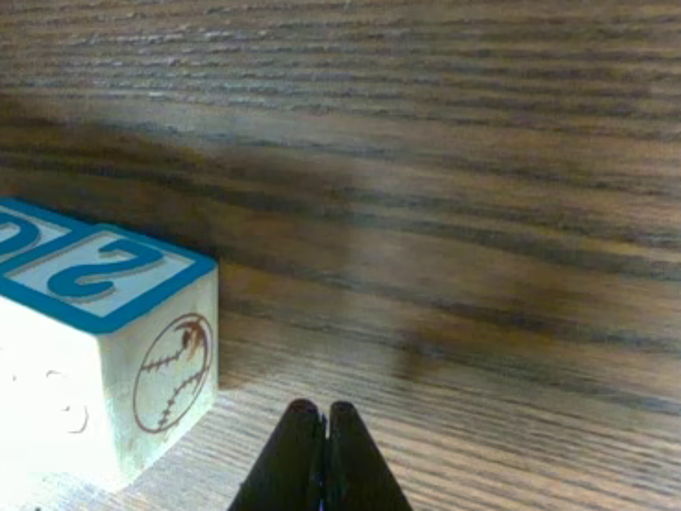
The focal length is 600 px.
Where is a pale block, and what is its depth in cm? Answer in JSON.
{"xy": [99, 304], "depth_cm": 9.4}
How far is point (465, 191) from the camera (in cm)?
8.5
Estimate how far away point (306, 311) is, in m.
0.105
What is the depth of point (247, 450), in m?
0.123
